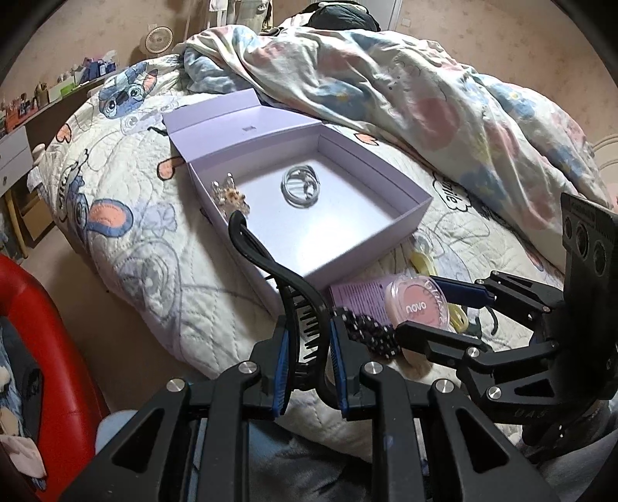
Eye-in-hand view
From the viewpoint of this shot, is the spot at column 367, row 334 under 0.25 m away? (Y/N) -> Y.
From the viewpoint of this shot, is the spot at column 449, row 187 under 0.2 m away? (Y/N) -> N.
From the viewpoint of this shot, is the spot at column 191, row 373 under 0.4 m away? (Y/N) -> Y.
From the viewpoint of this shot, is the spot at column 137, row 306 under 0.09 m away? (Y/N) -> N.
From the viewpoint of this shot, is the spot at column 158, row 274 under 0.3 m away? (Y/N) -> Y.
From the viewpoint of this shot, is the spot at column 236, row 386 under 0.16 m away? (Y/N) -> Y.
